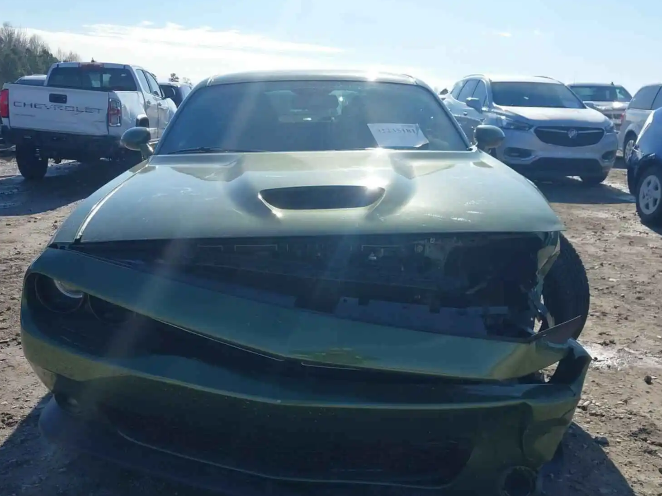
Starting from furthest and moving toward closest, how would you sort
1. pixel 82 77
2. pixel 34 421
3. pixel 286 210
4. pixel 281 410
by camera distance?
pixel 82 77 > pixel 34 421 > pixel 286 210 > pixel 281 410

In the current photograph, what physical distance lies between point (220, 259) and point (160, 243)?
0.21 metres

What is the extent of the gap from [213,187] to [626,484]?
203 cm

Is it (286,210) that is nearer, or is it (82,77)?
(286,210)

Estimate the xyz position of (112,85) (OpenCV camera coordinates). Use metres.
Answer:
(-3.90, -2.91, 11.79)

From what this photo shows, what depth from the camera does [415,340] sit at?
1.99m

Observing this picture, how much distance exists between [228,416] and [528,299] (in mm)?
1083

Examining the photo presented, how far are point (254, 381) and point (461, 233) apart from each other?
2.67ft

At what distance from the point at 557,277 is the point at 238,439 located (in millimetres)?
1800

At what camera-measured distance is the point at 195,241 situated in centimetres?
213

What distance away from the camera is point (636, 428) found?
10.1 ft

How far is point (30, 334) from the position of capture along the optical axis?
2.17 m

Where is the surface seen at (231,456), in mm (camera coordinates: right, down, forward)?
(-322, 677, 2100)

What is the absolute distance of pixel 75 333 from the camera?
2.17 m

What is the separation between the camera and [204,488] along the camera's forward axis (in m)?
2.05

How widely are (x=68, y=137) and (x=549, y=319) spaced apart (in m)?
8.82

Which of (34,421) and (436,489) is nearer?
(436,489)

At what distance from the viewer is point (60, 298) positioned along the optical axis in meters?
2.25

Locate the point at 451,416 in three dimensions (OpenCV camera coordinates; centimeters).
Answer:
(36, 50, 195)

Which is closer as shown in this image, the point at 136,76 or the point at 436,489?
the point at 436,489

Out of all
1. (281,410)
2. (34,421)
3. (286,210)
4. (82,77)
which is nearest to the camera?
(281,410)

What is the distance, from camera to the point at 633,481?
2.66m

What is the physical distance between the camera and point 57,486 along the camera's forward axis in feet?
8.21
